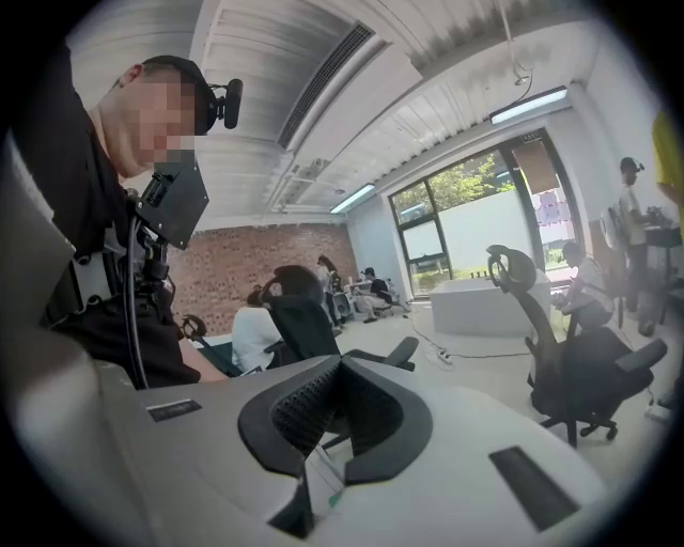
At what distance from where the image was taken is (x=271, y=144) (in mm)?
2071

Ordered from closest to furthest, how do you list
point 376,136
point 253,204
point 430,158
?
point 376,136, point 430,158, point 253,204

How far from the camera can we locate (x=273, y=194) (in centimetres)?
312.7

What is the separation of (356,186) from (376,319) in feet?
12.025

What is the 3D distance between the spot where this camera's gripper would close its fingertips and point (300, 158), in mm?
2738

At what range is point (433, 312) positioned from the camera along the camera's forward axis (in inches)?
95.06

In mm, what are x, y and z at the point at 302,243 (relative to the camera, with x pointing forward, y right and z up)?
(4568, -1015, 830)

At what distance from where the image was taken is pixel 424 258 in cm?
408.2

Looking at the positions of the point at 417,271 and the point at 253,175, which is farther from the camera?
the point at 417,271

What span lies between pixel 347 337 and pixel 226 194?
402.9 centimetres

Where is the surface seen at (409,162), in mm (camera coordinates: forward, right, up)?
(3327, 1780, 2690)

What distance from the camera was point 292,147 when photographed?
186.7 centimetres

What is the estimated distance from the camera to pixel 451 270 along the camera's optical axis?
3555 millimetres

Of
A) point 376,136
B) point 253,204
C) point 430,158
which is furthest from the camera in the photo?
point 253,204

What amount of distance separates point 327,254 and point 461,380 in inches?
175.53

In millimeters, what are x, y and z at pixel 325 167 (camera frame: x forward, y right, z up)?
(2730, -236, 1986)

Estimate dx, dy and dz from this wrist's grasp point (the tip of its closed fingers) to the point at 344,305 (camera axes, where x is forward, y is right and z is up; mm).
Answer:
(3799, 174, -777)

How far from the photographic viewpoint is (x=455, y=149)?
8.301 ft

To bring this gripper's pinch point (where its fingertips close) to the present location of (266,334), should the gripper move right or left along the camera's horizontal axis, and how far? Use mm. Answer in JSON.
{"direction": "left", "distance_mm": 677}

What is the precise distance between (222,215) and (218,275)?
4.915 ft

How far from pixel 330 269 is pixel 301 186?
210.5cm

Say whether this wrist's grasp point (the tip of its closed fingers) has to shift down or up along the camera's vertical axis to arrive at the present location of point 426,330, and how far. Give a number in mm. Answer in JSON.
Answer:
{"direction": "down", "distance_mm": 1000}

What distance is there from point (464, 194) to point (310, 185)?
3.605m

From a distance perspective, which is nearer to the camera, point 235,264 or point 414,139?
point 414,139

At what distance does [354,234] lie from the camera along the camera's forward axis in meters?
5.470

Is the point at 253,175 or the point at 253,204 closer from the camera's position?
the point at 253,175

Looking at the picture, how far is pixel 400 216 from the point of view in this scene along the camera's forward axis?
4422 millimetres
